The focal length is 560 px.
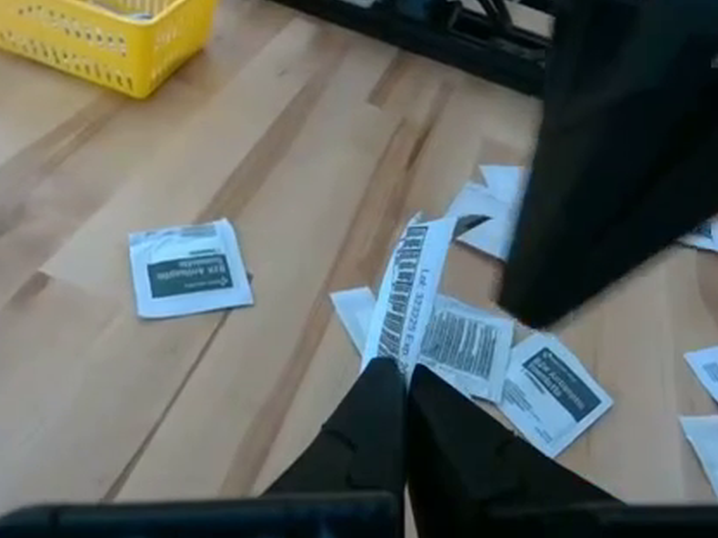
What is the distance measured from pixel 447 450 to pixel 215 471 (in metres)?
0.162

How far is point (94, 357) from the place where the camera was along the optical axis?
0.751 ft

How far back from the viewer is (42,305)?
24.0 cm

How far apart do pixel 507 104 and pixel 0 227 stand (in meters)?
0.353

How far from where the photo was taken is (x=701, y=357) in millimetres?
301

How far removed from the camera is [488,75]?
45.8 cm

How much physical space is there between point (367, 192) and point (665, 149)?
0.817 feet

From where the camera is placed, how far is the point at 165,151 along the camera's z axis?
32.2cm

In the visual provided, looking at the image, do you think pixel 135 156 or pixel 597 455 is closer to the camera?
pixel 597 455

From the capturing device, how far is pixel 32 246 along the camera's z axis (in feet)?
0.848

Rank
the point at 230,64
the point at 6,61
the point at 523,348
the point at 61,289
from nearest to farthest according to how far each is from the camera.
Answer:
the point at 61,289 < the point at 523,348 < the point at 6,61 < the point at 230,64

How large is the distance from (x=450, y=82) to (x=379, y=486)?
16.78 inches

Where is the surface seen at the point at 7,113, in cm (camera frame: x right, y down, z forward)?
(-19.7, -8.7, 31.4)

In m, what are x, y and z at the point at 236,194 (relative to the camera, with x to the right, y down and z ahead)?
(-0.068, -0.041, 0.310)

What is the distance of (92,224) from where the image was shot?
27.6 centimetres

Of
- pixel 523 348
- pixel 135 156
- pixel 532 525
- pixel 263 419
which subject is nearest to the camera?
pixel 532 525

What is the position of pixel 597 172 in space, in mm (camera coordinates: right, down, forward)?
(39, -16, 91)

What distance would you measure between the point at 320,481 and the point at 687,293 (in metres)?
0.341

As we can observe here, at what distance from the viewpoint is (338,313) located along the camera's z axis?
0.888 feet

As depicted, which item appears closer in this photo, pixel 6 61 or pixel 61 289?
pixel 61 289

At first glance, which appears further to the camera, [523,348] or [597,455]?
[523,348]

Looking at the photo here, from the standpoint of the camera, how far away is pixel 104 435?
8.23 inches
